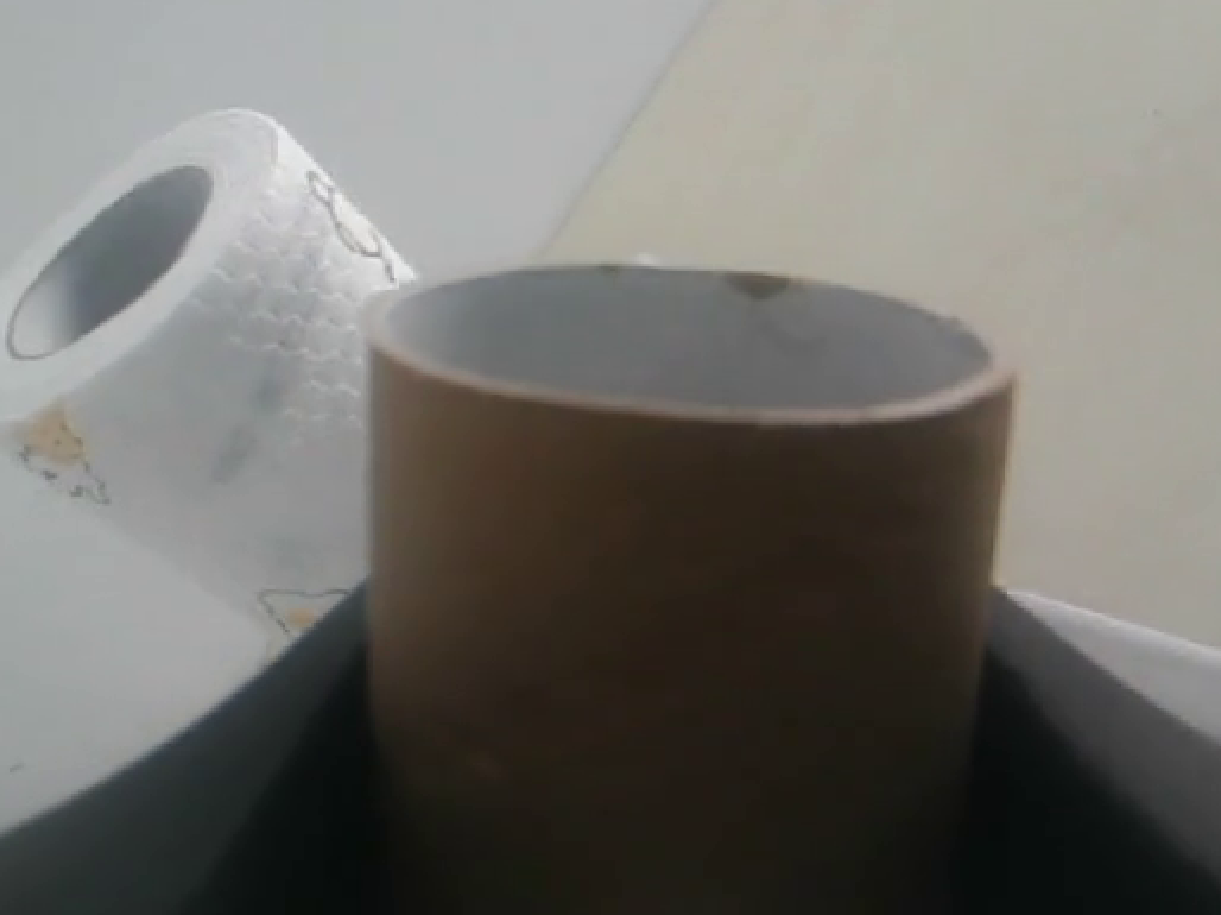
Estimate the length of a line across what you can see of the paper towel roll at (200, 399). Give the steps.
True size ~ 7.5 cm
Edge pixels: (114, 521), (344, 198)
Size in pixels = sqrt((344 - 114)**2 + (521 - 198)**2) = 397 px
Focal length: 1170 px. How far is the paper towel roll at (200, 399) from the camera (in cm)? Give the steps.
Depth = focal length * true size / size in pixels = 1170 * 7.5 / 397 = 22.1 cm
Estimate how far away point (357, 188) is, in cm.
50.1
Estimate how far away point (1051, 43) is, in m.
0.50
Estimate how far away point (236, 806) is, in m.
0.08
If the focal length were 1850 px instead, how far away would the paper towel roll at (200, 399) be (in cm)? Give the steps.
Depth = focal length * true size / size in pixels = 1850 * 7.5 / 397 = 34.9 cm
